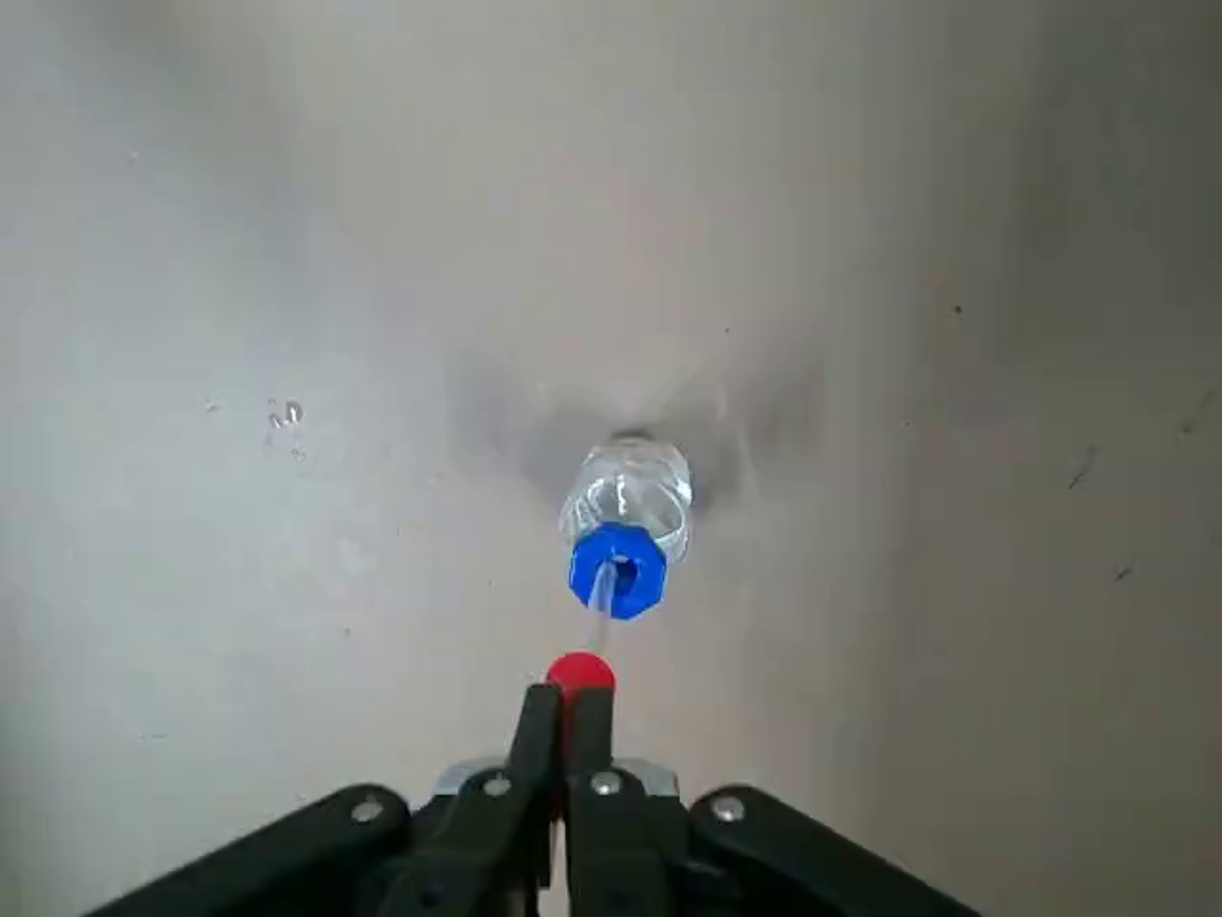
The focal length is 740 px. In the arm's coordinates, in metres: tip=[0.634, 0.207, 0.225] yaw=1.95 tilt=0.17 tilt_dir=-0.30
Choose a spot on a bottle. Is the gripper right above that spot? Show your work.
Bottle: at (625, 516)
Going straight down, the gripper lands at: (624, 537)
Error right in the image ≈ -0.001 m
Error up in the image ≈ 0.002 m
Image right, in the arm's axes = (cos(yaw), sin(yaw)) = (cos(1.95), sin(1.95)) = (-0.370, 0.929)
Image up, in the arm's axes = (-sin(yaw), cos(yaw)) = (-0.929, -0.370)
Move = error right × image right + error up × image up = -0.001 × (-0.370, 0.929) + 0.002 × (-0.929, -0.370) = (-0.001, -0.002) m
Goal = tip + move = (0.634, 0.207) + (-0.001, -0.002) = (0.633, 0.205) m
Length of the move = √((-0.001)² + (-0.002)²) = 0.002 m
Lined up (within 0.02 m)? 0.002 < 0.02, so yes
